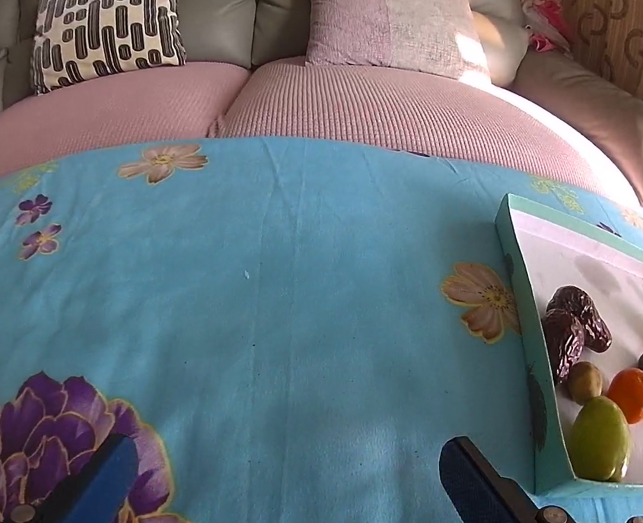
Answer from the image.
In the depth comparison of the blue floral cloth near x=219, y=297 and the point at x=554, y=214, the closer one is the blue floral cloth near x=219, y=297.
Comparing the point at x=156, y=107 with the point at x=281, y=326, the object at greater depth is the point at x=156, y=107.
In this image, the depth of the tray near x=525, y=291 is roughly 207 mm.
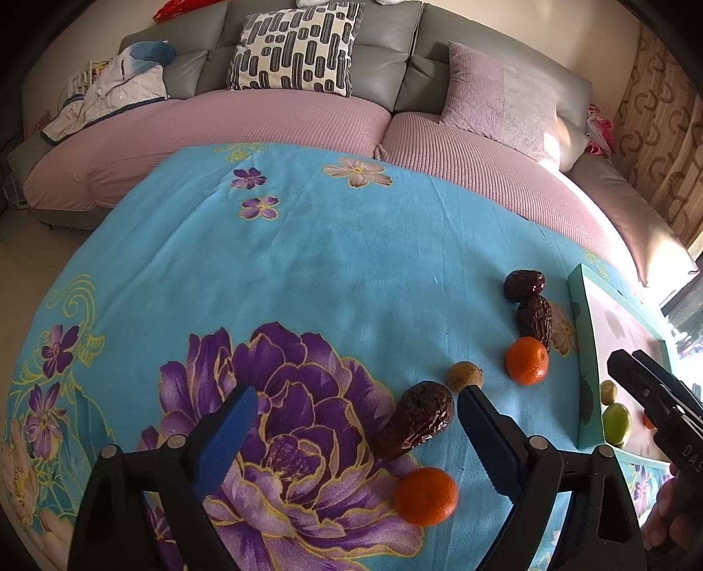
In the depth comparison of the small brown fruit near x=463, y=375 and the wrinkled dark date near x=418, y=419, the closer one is the wrinkled dark date.
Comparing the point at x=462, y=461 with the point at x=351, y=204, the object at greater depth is the point at x=351, y=204.
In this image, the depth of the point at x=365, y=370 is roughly 172 mm.
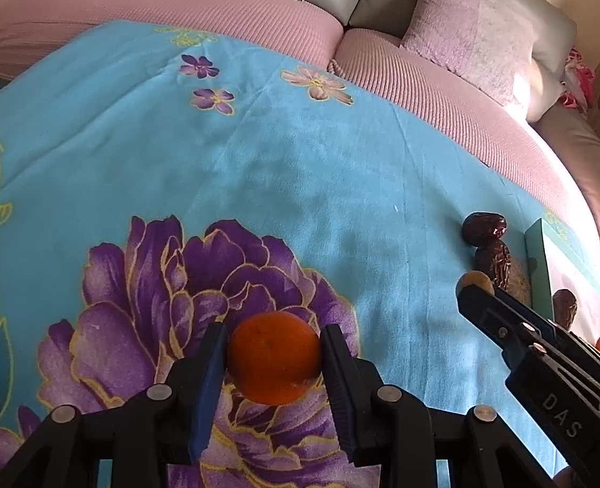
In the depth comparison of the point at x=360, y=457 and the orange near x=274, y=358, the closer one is the point at x=360, y=457.
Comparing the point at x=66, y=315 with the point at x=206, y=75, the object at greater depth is the point at x=206, y=75.
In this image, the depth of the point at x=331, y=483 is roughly 126 mm.
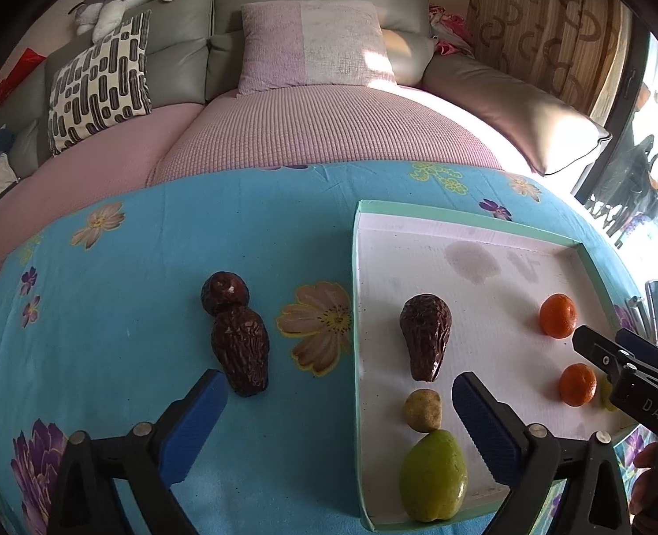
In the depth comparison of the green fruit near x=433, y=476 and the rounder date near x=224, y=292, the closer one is the green fruit.
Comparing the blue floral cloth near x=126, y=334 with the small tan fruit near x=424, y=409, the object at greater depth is the blue floral cloth.
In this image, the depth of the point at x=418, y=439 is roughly 132 mm.
